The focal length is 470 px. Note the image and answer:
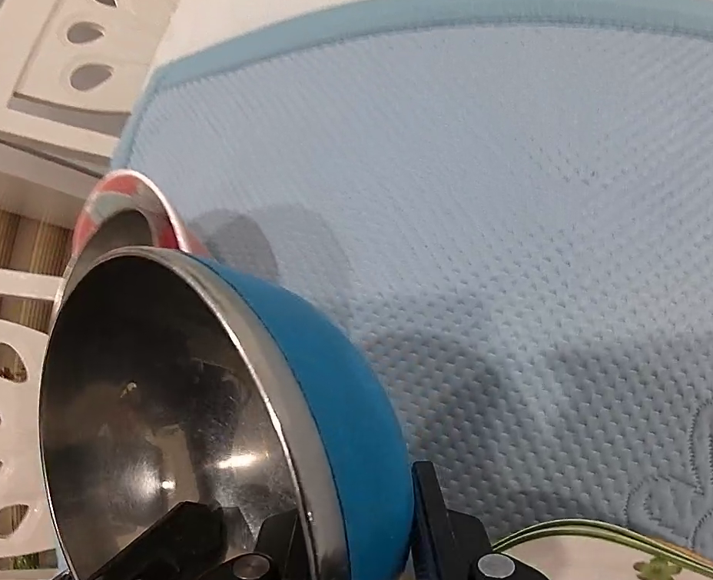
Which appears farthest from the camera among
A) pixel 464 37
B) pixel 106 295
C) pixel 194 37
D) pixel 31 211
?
pixel 31 211

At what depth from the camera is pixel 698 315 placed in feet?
0.505

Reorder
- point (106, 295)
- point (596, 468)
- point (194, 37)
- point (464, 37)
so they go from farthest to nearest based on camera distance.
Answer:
point (194, 37)
point (464, 37)
point (596, 468)
point (106, 295)

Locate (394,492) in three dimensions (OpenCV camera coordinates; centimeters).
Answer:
(0.8, 4.0, 8.7)

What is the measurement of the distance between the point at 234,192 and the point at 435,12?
16.4cm

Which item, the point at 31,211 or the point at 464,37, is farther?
the point at 31,211

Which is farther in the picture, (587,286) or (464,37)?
(464,37)

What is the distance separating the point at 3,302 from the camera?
1.377ft

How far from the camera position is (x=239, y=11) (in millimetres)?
354

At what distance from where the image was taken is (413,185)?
0.745 feet

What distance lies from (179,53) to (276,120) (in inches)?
7.66

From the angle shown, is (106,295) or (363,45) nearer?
(106,295)

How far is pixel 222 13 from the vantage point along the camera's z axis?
1.208ft

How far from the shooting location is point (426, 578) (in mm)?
73

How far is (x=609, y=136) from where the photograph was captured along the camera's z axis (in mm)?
185

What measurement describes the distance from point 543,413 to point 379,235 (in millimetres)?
112

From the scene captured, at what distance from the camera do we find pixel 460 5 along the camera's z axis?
236mm

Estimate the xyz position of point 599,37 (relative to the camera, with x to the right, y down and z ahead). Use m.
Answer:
(0.121, -0.132, 0.195)

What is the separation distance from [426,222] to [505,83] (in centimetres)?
8.4

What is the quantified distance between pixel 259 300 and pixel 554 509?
15.0 centimetres

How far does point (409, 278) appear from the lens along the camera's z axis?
0.716 feet

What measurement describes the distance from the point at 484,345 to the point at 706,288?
0.326ft

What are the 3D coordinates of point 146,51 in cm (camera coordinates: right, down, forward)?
(-24.8, -29.3, 48.2)
